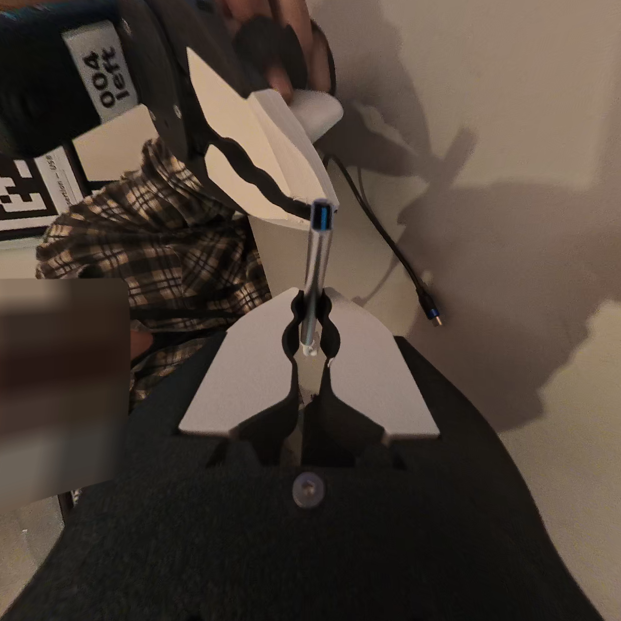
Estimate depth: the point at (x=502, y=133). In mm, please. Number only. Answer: 147
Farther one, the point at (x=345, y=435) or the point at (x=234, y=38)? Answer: point at (x=234, y=38)
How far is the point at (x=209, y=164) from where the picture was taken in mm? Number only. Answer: 159
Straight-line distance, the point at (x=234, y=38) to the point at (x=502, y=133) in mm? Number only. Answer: 147
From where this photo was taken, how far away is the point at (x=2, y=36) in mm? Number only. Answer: 106
